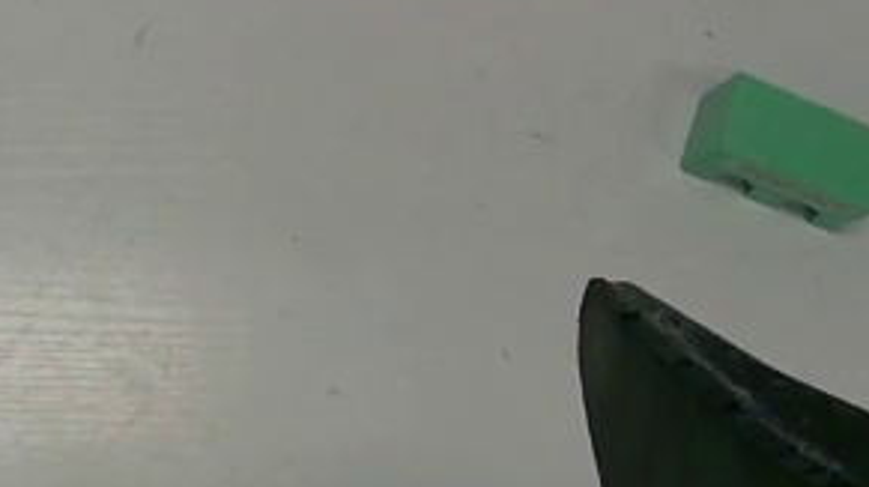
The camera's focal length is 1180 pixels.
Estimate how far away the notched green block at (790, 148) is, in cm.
40.4
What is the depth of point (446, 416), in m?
0.381
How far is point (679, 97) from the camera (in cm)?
42.0
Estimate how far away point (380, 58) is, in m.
0.409
